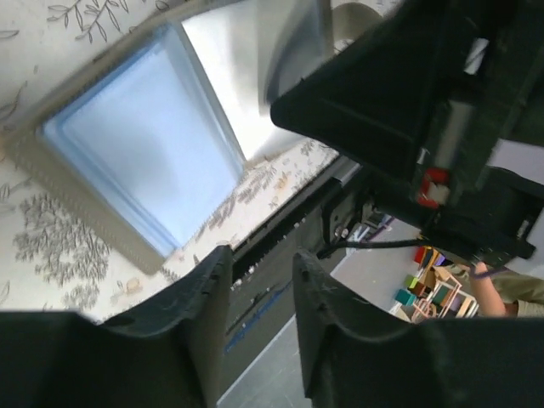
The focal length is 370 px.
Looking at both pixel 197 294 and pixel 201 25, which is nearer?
pixel 197 294

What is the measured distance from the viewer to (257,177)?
0.250m

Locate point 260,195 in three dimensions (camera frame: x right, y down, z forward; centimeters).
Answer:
(-0.8, -0.6, 26.1)

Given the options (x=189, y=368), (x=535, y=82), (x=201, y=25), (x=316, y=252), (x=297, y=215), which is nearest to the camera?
(x=189, y=368)

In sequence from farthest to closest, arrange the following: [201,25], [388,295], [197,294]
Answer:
1. [388,295]
2. [201,25]
3. [197,294]

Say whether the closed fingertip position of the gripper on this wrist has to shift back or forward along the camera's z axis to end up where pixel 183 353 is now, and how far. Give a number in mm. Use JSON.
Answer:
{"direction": "back", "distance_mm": 90}

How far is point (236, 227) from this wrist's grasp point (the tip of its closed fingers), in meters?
0.108

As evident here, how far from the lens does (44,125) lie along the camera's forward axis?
0.131m

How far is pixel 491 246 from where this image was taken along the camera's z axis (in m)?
0.302

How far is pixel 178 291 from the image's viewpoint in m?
0.095

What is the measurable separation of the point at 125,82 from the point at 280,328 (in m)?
0.297

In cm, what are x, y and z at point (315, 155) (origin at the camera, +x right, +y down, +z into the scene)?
(3.5, -3.9, 29.6)

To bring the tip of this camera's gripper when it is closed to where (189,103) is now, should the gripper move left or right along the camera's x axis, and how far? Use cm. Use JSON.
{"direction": "left", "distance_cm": 3.3}

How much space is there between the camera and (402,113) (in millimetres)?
153

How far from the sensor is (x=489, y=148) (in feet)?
0.409

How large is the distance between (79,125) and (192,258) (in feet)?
0.389

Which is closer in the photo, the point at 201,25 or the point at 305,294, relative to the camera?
the point at 305,294

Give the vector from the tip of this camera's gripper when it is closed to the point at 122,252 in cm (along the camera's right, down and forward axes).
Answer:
(-7.2, 0.4, 3.6)

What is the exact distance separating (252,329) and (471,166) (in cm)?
24.8

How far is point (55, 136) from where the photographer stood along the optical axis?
132mm

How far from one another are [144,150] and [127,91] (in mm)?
27

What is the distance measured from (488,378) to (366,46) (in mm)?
137

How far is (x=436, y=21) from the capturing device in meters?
0.124

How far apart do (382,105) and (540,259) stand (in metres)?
0.228

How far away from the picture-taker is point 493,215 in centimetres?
30.9

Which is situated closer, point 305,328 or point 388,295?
point 305,328

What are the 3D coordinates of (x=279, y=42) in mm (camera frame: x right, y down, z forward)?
(4, -91, 207)
